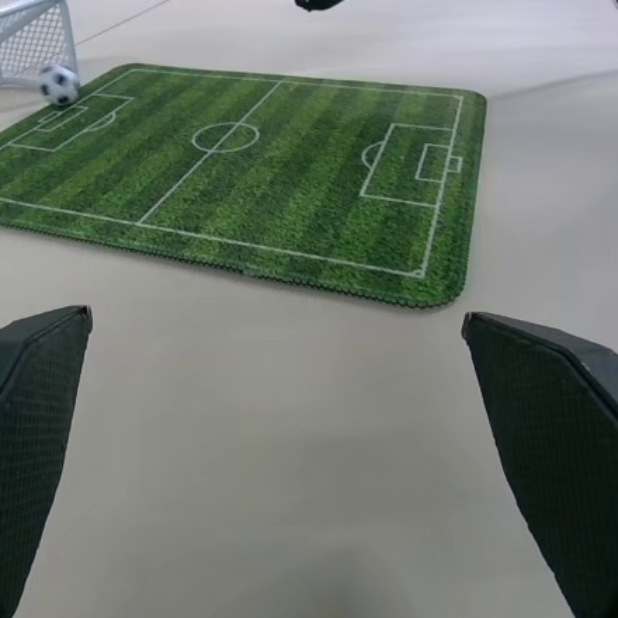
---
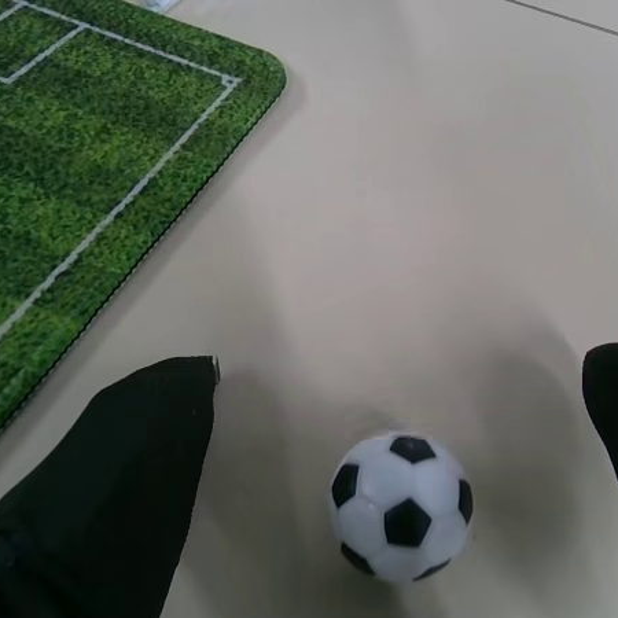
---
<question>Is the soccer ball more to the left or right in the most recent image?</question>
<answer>right</answer>
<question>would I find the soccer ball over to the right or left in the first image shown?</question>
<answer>left</answer>
